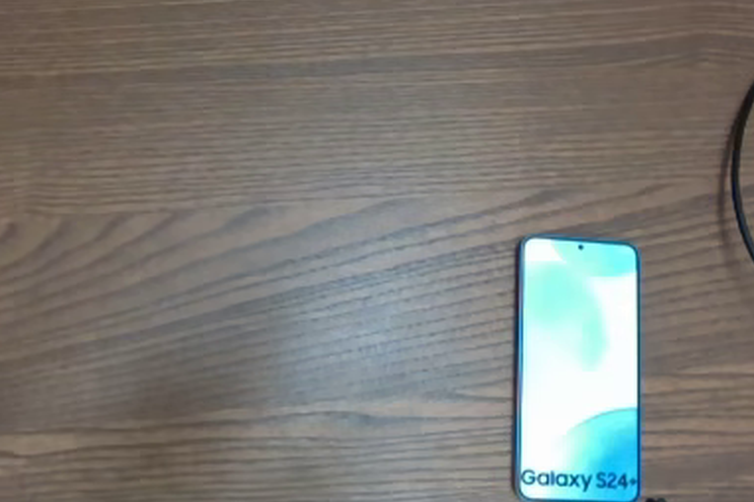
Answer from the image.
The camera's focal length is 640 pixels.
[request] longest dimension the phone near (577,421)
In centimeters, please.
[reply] 15.6 cm
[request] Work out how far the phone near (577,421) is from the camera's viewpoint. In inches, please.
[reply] 14.9 in
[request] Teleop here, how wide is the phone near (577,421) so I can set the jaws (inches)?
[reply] 2.9 in
